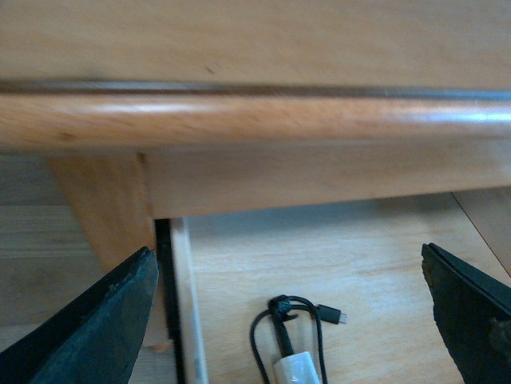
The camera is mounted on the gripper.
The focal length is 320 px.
left/right shift for the charger at 300,370 (metres; positive means left):
-0.024
the charger at 300,370 vertical displacement from TCP boresight, wrist camera (metres; positive means up):
-0.166
depth to the charger at 300,370 (metres):
0.239
